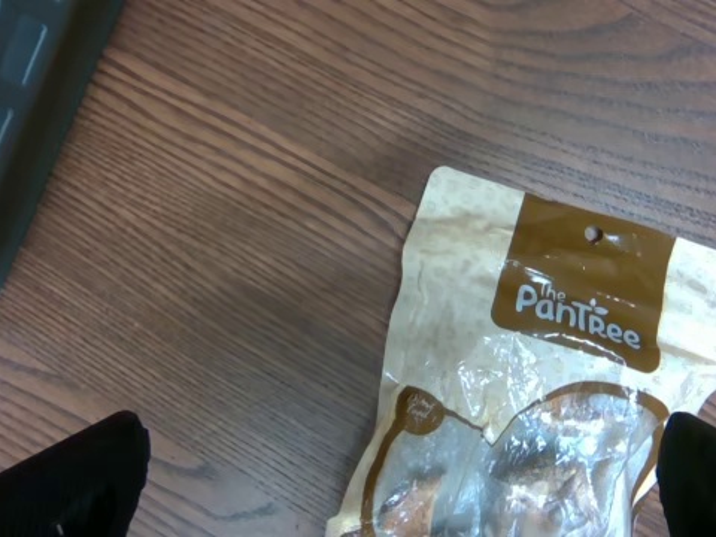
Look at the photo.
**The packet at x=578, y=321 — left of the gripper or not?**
No

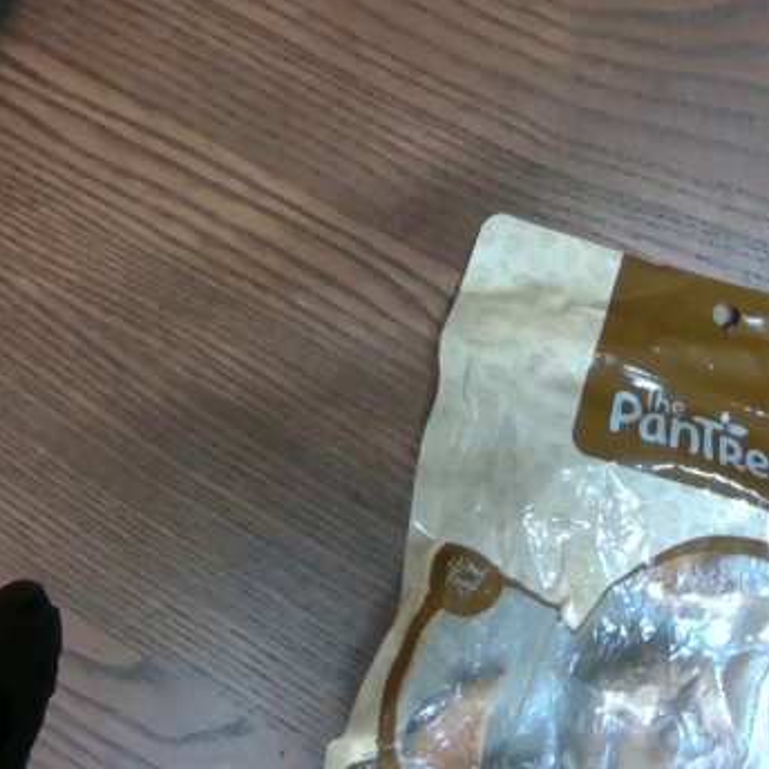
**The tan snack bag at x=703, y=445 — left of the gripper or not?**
No

